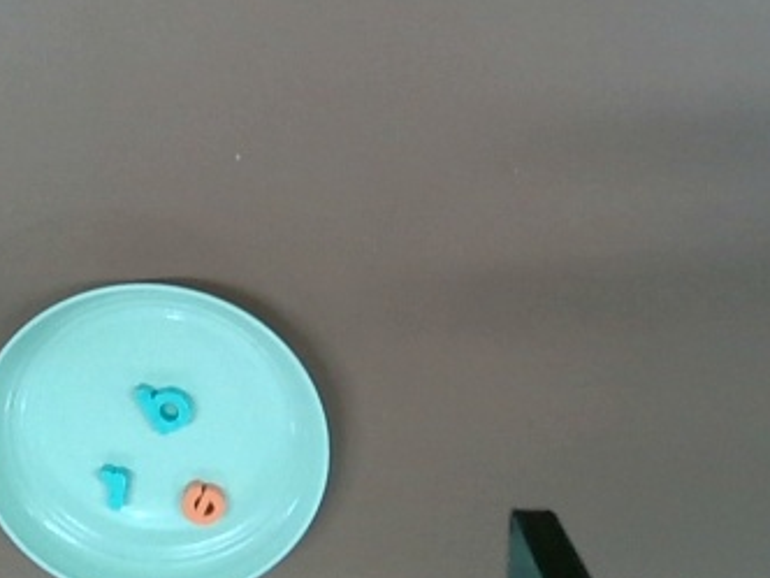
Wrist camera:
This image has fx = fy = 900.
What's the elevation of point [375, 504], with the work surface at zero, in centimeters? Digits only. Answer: 0.0
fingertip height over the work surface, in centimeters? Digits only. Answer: 32.6
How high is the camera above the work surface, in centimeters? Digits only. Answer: 46.9
